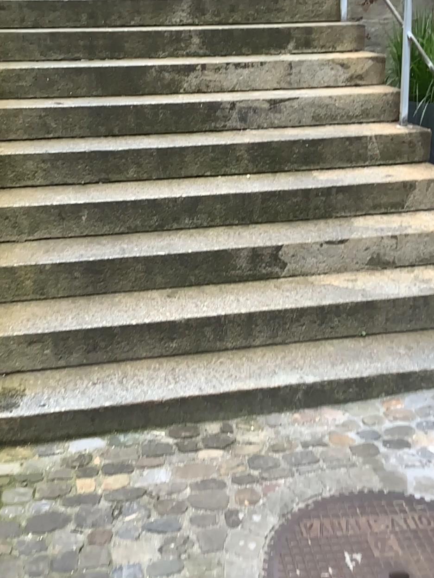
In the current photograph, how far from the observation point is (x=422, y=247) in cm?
335

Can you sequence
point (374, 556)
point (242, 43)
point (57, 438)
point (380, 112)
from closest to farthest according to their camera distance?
point (374, 556)
point (57, 438)
point (380, 112)
point (242, 43)

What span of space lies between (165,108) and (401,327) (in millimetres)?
1718

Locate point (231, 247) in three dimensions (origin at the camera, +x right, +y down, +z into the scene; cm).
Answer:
(7, -18, 332)

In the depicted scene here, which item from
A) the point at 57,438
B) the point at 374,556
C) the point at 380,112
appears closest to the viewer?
the point at 374,556

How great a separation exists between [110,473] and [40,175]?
164cm

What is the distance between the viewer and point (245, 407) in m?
2.79

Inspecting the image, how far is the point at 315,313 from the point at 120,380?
89 centimetres

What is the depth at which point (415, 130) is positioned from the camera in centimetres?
402

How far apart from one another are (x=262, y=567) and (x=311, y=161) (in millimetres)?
2236

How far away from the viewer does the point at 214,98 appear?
401 cm

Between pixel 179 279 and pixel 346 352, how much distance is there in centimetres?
77

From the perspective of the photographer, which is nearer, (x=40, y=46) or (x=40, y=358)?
(x=40, y=358)

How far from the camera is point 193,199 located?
351 cm

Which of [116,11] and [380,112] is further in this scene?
[116,11]

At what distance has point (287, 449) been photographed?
2583 millimetres

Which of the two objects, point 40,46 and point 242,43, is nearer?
point 40,46

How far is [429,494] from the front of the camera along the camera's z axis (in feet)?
7.73

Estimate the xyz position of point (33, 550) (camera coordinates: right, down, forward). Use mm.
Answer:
(-523, 744, 2115)

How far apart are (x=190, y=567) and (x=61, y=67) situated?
294 centimetres

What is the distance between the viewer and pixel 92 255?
3.24 meters

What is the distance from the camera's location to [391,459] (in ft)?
8.28

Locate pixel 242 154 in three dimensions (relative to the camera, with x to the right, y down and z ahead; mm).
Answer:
(127, -684, 3739)
